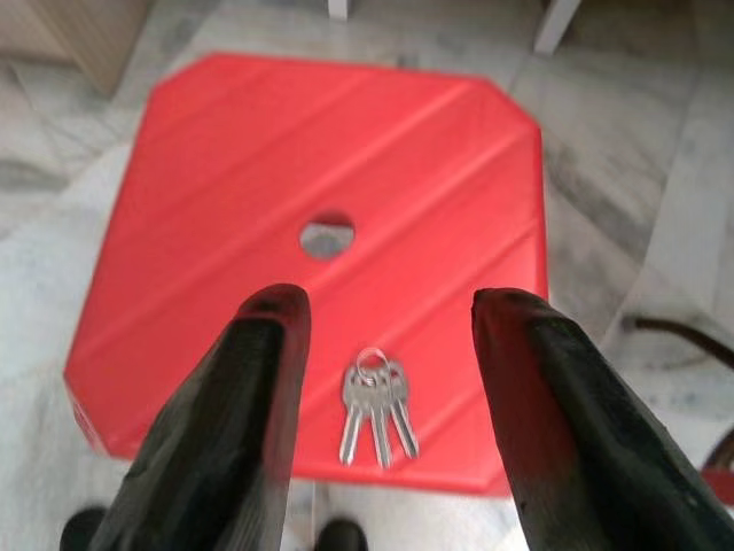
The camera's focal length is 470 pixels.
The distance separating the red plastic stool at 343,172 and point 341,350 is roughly 0.11 m.
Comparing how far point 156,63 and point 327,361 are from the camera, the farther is point 156,63.
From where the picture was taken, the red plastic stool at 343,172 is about 0.28 m away.
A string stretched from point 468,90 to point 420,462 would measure 0.23 m.
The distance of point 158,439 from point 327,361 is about 0.18 m.
